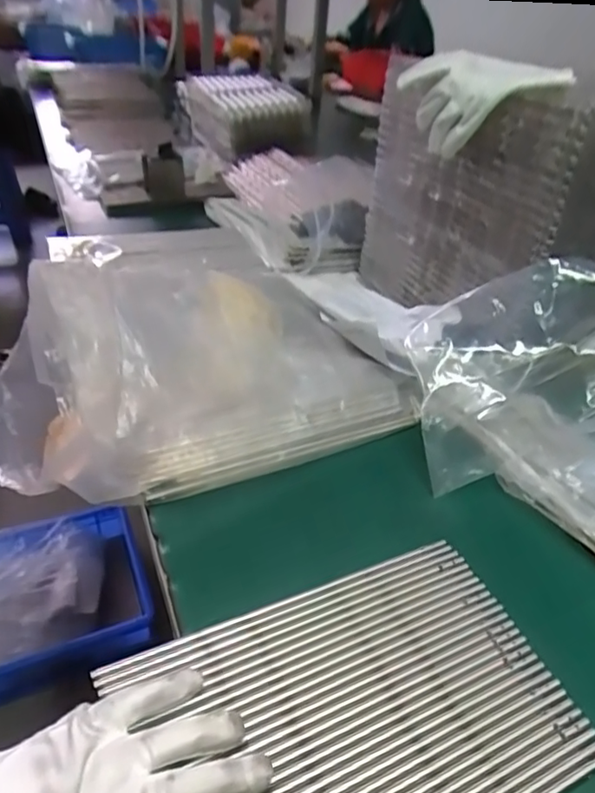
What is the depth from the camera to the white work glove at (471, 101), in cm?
53.6
